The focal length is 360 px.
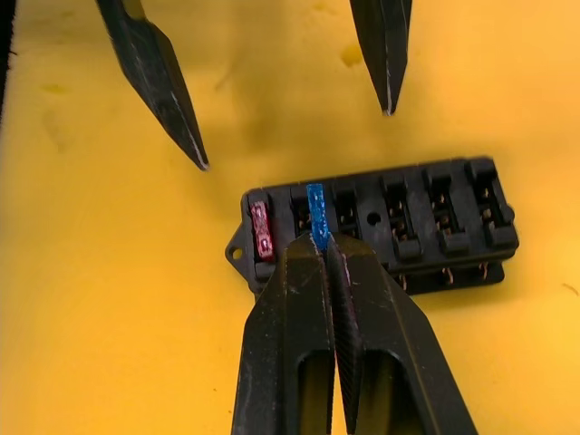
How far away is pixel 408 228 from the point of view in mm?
121

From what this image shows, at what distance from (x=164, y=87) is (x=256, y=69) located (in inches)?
2.66

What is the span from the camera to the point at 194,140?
125 mm

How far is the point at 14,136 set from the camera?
171mm

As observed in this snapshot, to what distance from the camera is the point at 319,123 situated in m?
0.163

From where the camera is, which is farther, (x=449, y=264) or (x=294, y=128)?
(x=294, y=128)

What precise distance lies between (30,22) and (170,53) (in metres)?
0.135

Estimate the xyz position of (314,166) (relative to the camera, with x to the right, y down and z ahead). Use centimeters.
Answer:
(1.0, -2.0, 15.6)

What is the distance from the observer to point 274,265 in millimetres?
116

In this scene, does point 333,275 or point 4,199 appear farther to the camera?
point 4,199

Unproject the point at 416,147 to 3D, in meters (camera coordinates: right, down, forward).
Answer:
(0.055, -0.029, 0.156)

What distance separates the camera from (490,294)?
13.7 centimetres

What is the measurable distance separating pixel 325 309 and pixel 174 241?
0.328 feet

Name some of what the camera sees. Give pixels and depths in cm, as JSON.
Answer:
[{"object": "seated red fuse", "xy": [261, 229], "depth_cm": 11.6}, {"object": "blue fuse", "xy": [316, 213], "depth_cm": 10.5}]

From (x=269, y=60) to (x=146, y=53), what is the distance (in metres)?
0.075

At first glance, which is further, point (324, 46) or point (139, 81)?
point (324, 46)

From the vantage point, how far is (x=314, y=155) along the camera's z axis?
15.8 cm

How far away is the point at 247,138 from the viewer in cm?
16.2
